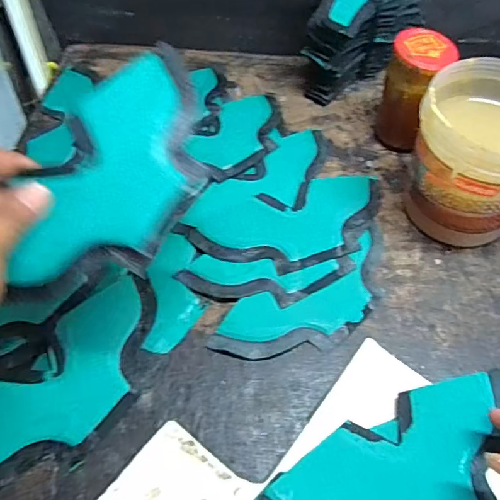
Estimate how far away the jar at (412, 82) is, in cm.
48.2
